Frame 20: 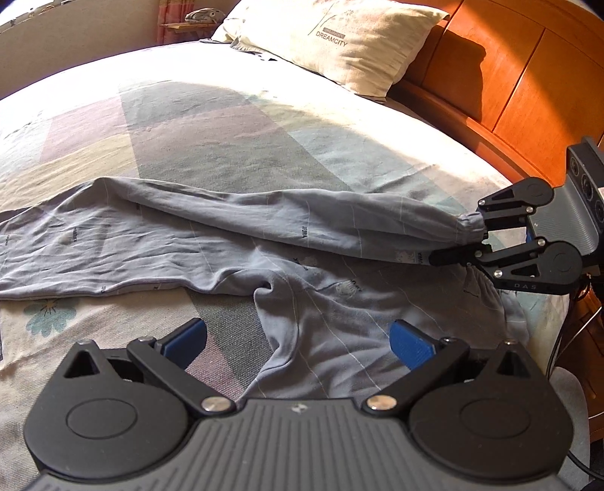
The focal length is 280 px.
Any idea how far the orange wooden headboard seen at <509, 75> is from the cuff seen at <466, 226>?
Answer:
The distance of the orange wooden headboard seen at <509, 75> from the cuff seen at <466, 226> is about 0.636 m.
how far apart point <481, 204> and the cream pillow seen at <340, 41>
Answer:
The distance from point <481, 204> to the cream pillow seen at <340, 41> is 0.640 m.
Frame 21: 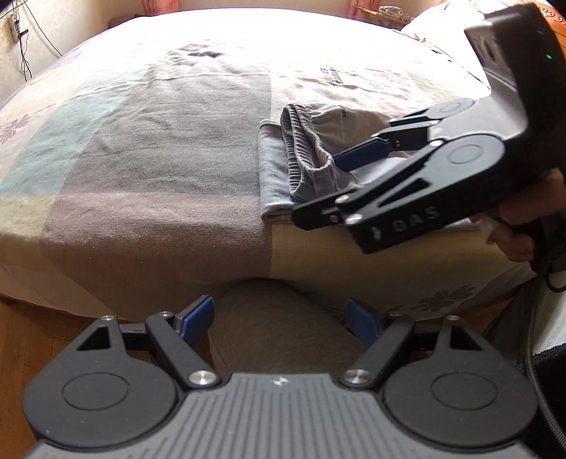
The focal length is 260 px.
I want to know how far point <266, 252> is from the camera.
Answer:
Point <266, 252> lies at roughly 0.211 m from the camera.
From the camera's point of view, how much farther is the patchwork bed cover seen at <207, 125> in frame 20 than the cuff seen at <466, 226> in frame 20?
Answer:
The distance from the camera to the patchwork bed cover seen at <207, 125> in frame 20 minus the distance to the cuff seen at <466, 226> in frame 20 comes out to 0.200 m.
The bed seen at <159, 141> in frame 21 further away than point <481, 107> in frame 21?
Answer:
yes
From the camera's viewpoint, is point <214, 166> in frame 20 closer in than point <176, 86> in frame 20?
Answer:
yes
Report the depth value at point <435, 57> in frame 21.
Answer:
The camera sees point <435, 57> in frame 21 at a depth of 0.808 m.
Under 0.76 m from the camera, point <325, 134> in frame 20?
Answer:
yes
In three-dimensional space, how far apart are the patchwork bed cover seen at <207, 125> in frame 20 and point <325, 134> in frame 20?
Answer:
Straight-line distance, the patchwork bed cover seen at <207, 125> in frame 20 to point <325, 134> in frame 20: 0.203 m.
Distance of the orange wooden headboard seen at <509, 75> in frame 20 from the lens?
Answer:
Along the camera's viewing axis, the orange wooden headboard seen at <509, 75> in frame 20 is 0.453 m out.
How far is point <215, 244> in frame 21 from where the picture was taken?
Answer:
From the lens, point <215, 244> in frame 21 is about 0.206 m away.
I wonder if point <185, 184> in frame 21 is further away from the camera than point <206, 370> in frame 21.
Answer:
yes
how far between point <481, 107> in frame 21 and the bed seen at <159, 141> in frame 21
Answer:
From point <481, 107> in frame 21 to the bed seen at <159, 141> in frame 21 it is 0.307 m.
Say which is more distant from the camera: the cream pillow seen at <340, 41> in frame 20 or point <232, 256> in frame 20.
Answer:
Comparing how far the cream pillow seen at <340, 41> in frame 20 and point <232, 256> in frame 20 are from the camera, the farther is the cream pillow seen at <340, 41> in frame 20.
